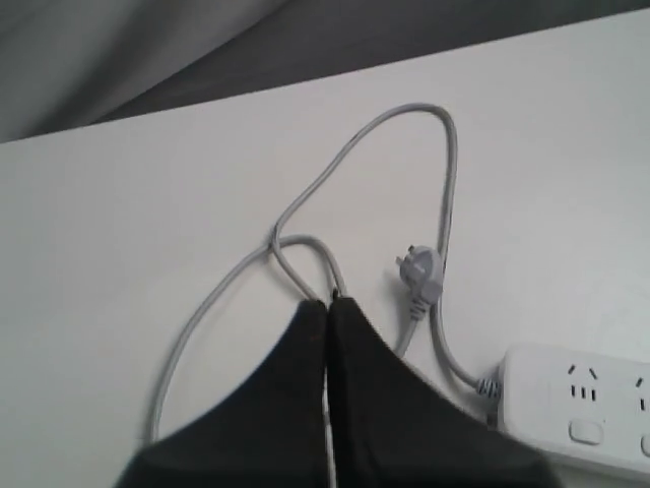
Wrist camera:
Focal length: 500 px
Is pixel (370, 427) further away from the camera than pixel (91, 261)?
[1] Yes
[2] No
[2]
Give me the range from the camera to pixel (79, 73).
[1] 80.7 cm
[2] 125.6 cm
[1]
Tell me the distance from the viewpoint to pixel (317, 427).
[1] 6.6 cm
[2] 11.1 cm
[1]
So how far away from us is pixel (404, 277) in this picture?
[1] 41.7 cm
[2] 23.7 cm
[1]
